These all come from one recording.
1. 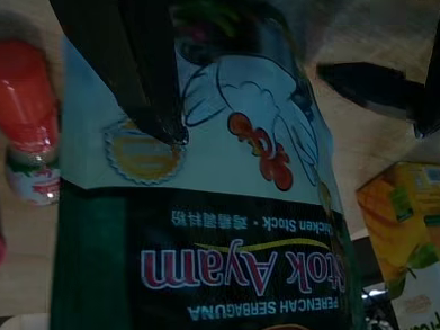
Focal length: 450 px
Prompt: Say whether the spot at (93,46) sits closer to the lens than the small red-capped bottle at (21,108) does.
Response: Yes

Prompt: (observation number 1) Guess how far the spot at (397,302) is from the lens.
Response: 38 centimeters

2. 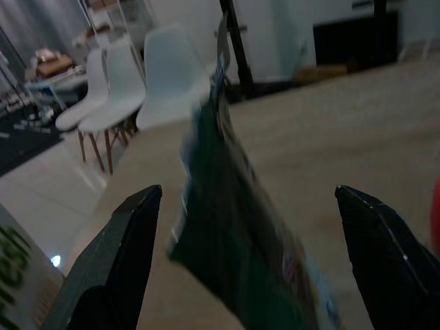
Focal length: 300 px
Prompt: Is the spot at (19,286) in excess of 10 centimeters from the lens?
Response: Yes

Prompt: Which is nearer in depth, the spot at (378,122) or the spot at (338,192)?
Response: The spot at (338,192)

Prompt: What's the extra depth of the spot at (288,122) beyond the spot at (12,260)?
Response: 30 centimeters

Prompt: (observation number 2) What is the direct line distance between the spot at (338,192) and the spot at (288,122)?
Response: 37 centimeters

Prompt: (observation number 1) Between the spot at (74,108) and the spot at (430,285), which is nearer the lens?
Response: The spot at (74,108)

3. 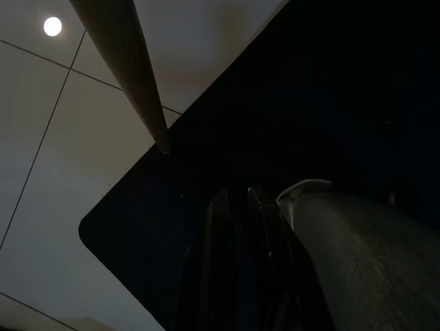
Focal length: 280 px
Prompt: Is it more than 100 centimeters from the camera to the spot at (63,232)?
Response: No

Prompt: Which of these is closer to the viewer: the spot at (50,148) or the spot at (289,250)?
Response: The spot at (289,250)

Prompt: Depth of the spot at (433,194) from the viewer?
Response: 58 centimeters

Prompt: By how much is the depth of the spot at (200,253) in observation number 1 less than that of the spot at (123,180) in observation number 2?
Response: 33 centimeters

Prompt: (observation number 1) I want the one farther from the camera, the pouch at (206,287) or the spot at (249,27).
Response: The spot at (249,27)

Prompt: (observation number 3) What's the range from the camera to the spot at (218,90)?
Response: 61 centimeters

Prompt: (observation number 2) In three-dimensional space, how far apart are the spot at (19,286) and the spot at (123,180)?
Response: 32 centimeters

